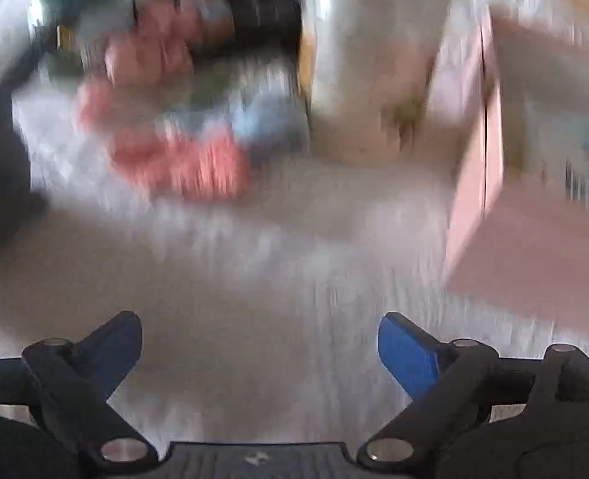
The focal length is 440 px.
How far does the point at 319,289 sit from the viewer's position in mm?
187

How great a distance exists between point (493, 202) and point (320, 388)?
0.306 feet

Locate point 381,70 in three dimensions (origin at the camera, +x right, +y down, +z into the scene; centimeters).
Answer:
(4.3, -8.0, 20.3)

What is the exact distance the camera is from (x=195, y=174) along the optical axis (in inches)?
8.13

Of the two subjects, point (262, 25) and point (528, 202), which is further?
point (262, 25)

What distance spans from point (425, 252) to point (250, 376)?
100 mm

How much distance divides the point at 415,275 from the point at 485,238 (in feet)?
0.126

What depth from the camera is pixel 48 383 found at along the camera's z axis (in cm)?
6.9

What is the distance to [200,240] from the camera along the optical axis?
19.8 centimetres

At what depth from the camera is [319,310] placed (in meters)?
0.180

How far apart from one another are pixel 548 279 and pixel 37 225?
237mm

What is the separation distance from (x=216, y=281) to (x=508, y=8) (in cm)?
29.3

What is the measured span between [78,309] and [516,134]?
0.235m

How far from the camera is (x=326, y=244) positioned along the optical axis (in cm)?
20.3

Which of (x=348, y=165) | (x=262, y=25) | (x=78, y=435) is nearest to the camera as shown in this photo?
(x=78, y=435)

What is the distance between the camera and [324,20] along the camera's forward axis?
19.1cm

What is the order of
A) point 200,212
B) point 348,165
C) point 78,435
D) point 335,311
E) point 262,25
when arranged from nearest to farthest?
point 78,435
point 335,311
point 200,212
point 348,165
point 262,25

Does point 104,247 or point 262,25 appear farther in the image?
point 262,25

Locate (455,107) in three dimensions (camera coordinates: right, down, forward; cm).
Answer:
(11.3, -8.9, 28.6)

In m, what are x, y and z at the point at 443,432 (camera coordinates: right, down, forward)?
(0.024, 0.030, 0.063)

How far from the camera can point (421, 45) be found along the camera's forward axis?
19.9 centimetres

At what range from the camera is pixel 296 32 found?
31.2cm
